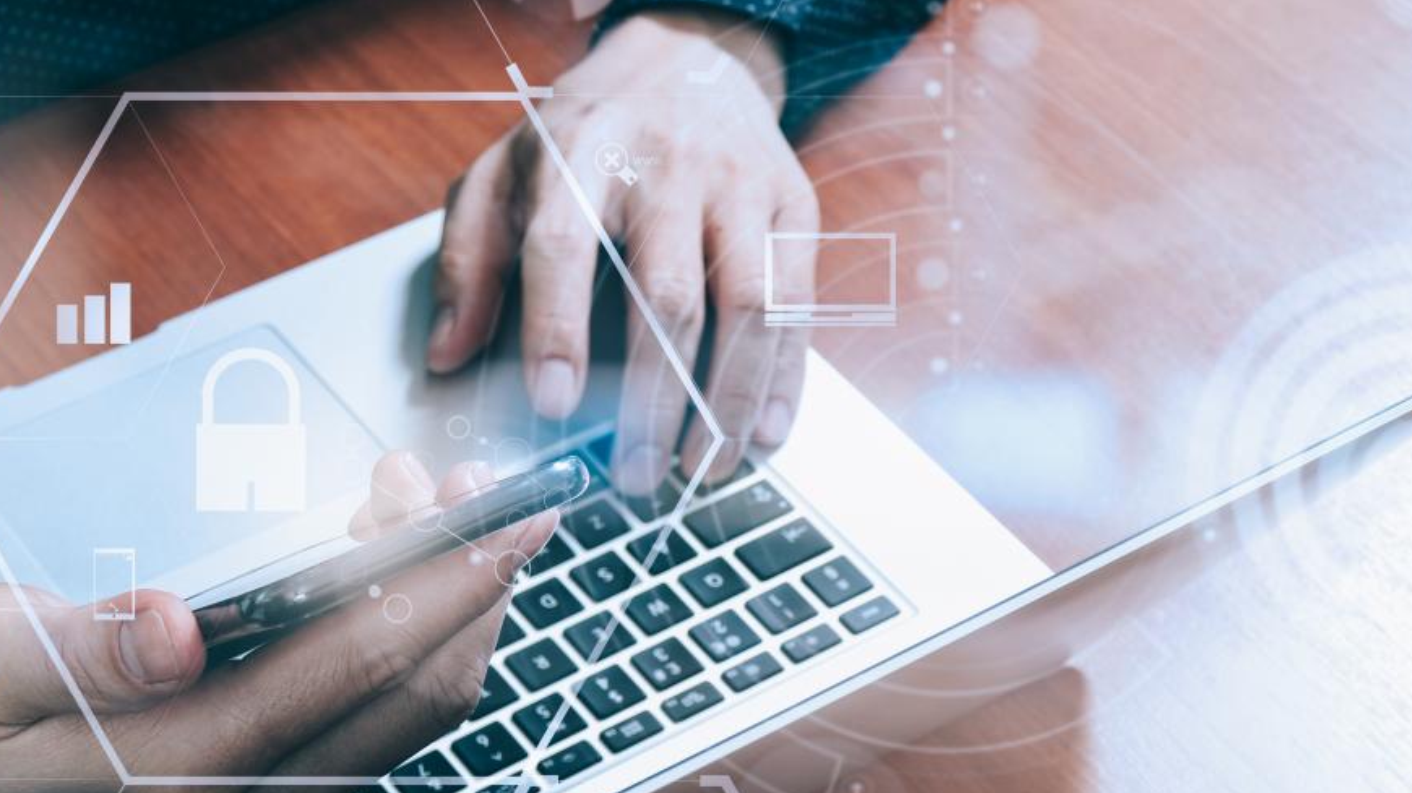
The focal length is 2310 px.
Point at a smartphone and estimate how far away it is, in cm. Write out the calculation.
Pixel: (387, 553)
Endpoints: (205, 638), (586, 471)
Apparent span = √((586 - 205)² + (638 - 471)²) = 416 px
Real span ≈ 10.4 cm
Distance = focal length × real span / apparent span = 2310 × 10.4 / 416 = 57.8 cm
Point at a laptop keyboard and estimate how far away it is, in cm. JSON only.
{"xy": [551, 672], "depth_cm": 62.2}
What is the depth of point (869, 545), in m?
0.65
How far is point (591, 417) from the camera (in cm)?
68.5
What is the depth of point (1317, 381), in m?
0.70
